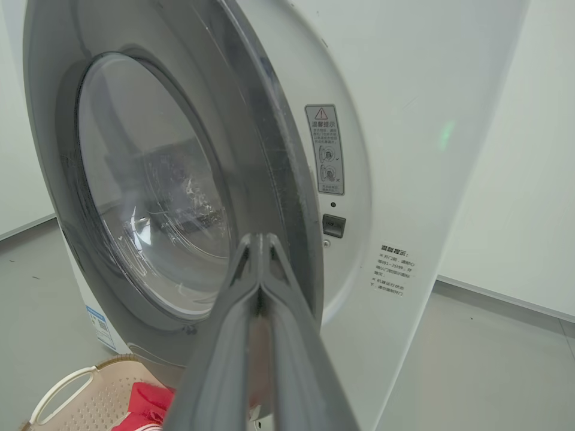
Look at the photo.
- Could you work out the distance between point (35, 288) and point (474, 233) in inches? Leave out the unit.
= 50.3
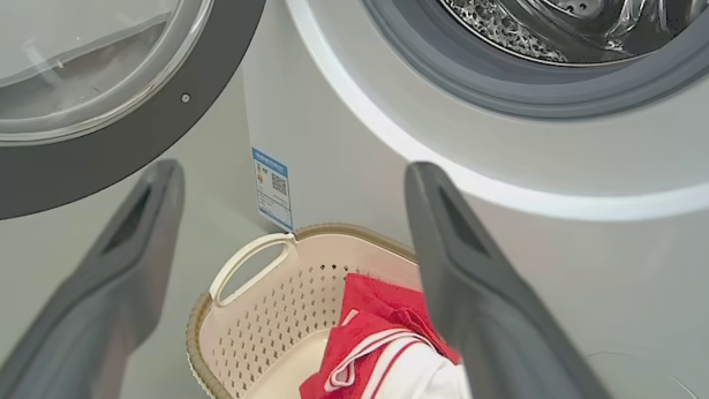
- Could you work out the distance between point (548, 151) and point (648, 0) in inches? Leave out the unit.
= 14.3
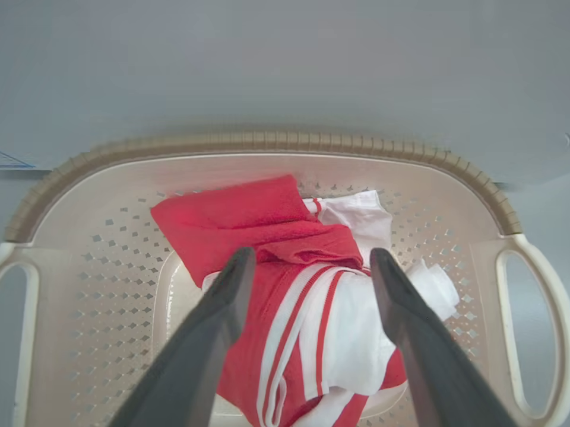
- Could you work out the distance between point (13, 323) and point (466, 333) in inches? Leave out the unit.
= 14.6
